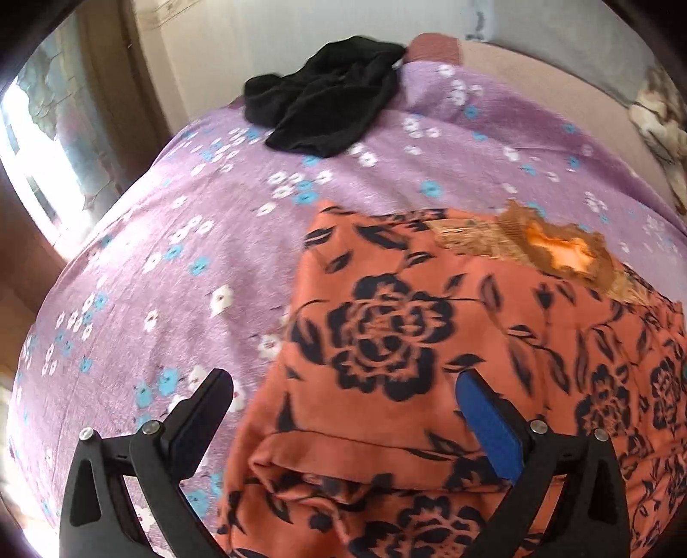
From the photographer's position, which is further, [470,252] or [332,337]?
[470,252]

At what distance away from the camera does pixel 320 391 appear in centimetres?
12.3

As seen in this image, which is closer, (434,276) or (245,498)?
(245,498)

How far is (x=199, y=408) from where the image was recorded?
7.7 cm

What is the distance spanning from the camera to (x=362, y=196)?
0.833ft

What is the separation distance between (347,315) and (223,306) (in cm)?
9.9

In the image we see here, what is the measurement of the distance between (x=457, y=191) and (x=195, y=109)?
3.308 feet

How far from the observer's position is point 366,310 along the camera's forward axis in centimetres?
14.9

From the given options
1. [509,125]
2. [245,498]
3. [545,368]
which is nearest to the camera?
[245,498]

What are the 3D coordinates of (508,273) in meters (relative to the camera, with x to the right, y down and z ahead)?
(0.116, -0.015, 0.158)

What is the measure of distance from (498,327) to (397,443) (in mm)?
89

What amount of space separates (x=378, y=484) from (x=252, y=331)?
124 millimetres

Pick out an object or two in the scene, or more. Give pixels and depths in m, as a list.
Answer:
- purple bedsheet [172,258]: 0.229 m

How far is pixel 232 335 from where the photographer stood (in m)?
0.170

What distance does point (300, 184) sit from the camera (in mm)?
280

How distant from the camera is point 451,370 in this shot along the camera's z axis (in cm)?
12.9

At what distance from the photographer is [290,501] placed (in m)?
0.099

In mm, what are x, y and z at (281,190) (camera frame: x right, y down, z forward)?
(-68, -119, 276)
